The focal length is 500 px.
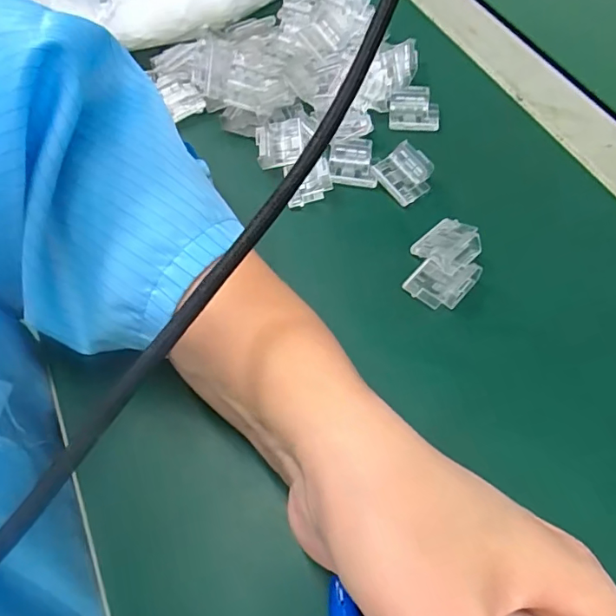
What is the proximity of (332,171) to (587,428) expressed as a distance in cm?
17.7

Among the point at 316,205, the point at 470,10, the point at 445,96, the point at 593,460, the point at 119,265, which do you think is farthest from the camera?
the point at 470,10

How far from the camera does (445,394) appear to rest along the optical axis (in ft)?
0.731

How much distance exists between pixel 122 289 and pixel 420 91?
215mm

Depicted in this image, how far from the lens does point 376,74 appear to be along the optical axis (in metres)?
0.292

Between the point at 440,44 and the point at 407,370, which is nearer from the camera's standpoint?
the point at 407,370

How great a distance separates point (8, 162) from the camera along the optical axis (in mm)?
164

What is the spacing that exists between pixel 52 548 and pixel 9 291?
101 millimetres

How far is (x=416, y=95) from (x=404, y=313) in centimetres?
14.4

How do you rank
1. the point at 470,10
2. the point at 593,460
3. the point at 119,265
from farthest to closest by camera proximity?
1. the point at 470,10
2. the point at 593,460
3. the point at 119,265

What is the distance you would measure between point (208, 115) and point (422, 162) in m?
0.135

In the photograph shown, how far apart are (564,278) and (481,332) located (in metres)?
0.054

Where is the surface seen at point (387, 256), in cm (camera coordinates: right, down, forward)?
(4.0, -2.6, 25.4)

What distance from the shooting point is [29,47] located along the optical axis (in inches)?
6.32

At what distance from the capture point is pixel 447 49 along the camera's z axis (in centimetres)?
32.5

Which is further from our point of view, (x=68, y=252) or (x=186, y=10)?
(x=186, y=10)

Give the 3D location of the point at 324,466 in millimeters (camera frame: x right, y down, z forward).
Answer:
(5, 44, 137)

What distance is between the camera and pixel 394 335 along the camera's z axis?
235 millimetres

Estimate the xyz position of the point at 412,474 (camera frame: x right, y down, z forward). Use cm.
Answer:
(2.7, 4.3, 13.0)

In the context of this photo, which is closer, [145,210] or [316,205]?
[145,210]

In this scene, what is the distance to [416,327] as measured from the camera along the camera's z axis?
23.4 centimetres

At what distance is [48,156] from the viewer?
173 millimetres

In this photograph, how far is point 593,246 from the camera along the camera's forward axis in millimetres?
253
